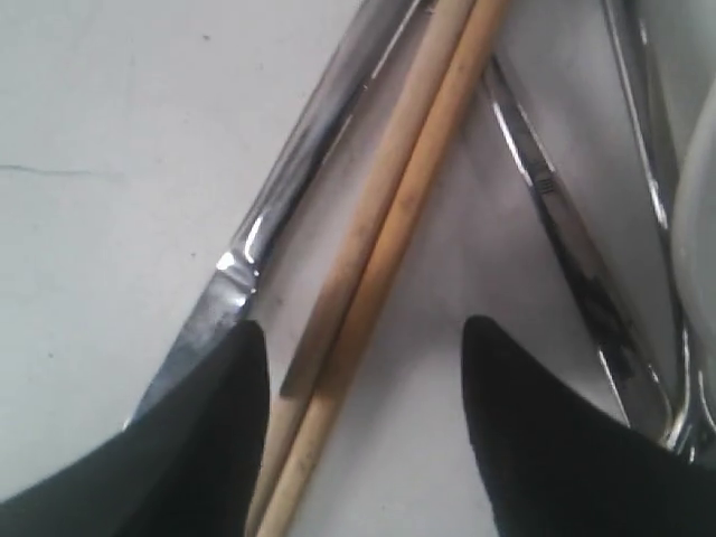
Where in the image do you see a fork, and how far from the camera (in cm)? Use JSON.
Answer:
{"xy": [558, 241], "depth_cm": 12.9}

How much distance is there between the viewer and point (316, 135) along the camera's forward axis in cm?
13.4

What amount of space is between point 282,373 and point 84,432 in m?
0.06

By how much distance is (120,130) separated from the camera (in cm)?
14.4

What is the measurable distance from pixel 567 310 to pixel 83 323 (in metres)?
0.12

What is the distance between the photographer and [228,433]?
89 mm

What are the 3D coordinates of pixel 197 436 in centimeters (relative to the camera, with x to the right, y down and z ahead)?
(-2.3, 2.7, 8.0)

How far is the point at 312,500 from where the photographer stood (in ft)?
0.47

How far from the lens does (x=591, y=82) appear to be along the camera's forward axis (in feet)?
0.41

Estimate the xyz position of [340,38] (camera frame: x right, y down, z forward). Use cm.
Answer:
(-0.4, -5.0, 13.3)

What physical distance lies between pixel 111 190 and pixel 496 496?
11.8cm

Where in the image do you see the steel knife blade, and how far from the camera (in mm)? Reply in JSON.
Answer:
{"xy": [303, 157], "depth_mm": 135}

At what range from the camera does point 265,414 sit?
0.12 meters

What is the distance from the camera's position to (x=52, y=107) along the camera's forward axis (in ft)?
0.48

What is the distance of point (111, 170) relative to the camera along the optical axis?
0.477 feet

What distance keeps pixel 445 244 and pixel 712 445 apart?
0.07m
